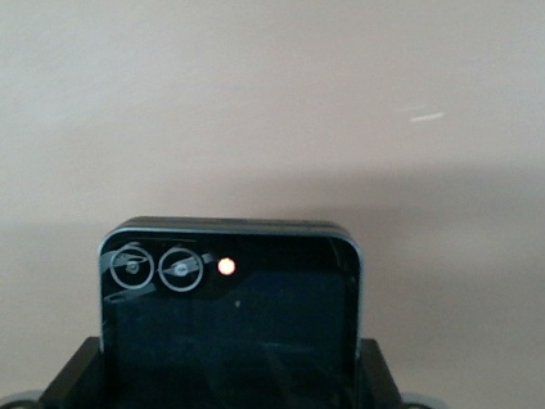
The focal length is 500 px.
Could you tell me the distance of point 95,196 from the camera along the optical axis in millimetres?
269

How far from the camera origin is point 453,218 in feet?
0.896

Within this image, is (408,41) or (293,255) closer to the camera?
(293,255)

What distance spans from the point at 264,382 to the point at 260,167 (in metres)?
0.144

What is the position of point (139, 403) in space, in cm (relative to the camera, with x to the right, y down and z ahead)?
(-3.8, 5.7, 14.5)

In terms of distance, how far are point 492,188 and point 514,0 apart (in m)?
0.100

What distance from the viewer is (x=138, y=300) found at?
140mm

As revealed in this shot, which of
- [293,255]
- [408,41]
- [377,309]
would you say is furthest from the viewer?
[377,309]

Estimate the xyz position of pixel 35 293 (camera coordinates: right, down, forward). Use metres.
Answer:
(-0.132, 0.050, 0.277)

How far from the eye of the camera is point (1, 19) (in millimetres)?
255

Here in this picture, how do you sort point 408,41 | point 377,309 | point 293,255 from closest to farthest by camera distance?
point 293,255, point 408,41, point 377,309

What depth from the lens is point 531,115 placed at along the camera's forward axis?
265mm

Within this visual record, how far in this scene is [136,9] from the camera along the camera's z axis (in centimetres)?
25.5

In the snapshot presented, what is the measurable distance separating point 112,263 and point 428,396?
22.1 centimetres

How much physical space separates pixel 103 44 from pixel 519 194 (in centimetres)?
23.8

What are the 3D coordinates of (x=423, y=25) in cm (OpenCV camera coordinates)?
(7.9, -9.4, 25.7)

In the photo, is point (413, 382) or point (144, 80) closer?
point (144, 80)

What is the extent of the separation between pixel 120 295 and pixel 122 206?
138mm

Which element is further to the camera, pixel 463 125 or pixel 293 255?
pixel 463 125

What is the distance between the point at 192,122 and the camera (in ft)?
0.866

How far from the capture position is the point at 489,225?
27.4cm

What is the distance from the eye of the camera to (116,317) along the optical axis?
0.141 metres

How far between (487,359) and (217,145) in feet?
0.634
